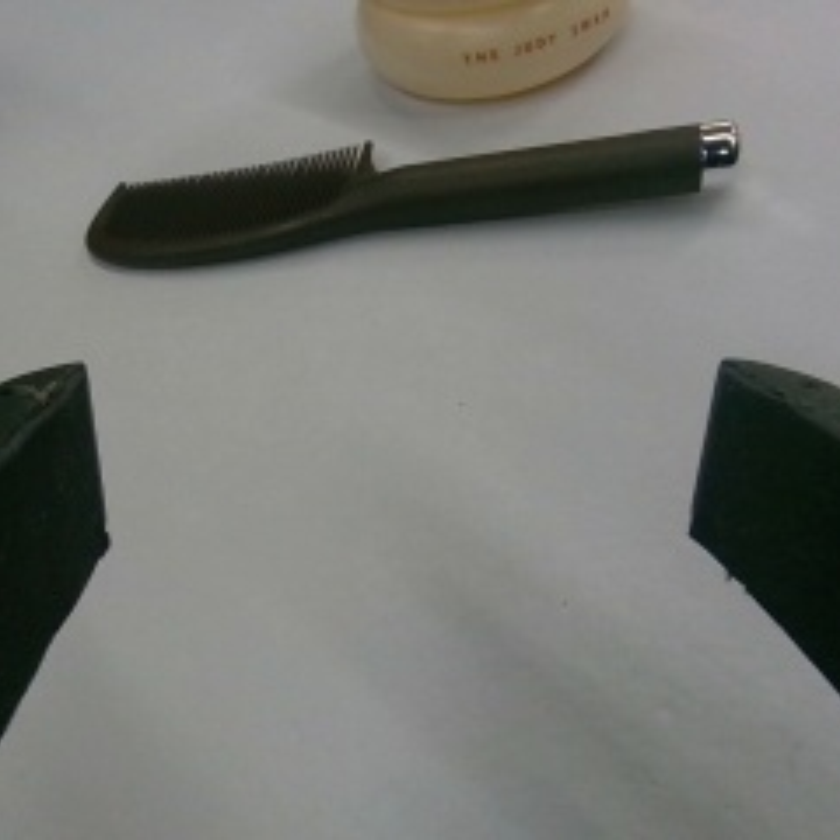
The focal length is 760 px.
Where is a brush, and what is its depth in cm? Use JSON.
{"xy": [390, 190], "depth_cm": 23.8}
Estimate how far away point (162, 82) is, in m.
0.35
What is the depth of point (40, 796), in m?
0.16
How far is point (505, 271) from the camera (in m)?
0.22
